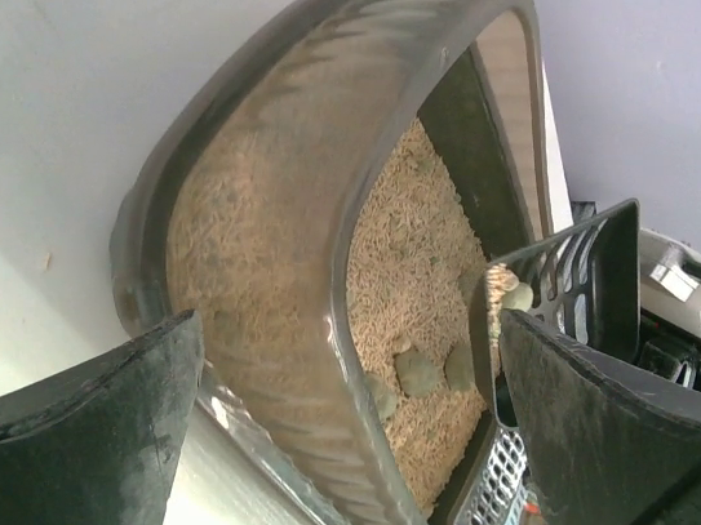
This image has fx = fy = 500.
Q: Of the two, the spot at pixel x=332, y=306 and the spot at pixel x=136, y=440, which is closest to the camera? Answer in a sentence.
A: Between the spot at pixel x=332, y=306 and the spot at pixel x=136, y=440, the one that comes first in depth is the spot at pixel x=136, y=440.
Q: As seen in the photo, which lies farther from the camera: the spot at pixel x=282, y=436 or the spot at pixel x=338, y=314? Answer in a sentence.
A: For the spot at pixel x=282, y=436 versus the spot at pixel x=338, y=314, the deeper object is the spot at pixel x=282, y=436.
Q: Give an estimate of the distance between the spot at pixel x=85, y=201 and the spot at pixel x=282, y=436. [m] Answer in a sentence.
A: In the real scene, the spot at pixel x=85, y=201 and the spot at pixel x=282, y=436 are separated by 0.12 metres, point to point.
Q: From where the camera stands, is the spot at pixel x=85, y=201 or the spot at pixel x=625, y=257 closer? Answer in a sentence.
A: Of the spot at pixel x=85, y=201 and the spot at pixel x=625, y=257, the one in front from the camera's view is the spot at pixel x=85, y=201.
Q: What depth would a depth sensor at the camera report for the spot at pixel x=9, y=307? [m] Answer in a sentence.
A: By my estimate, the spot at pixel x=9, y=307 is 0.18 metres from the camera.
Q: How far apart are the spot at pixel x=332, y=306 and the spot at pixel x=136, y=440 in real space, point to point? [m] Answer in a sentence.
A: Measured in 3D, the distance from the spot at pixel x=332, y=306 to the spot at pixel x=136, y=440 is 0.06 metres.
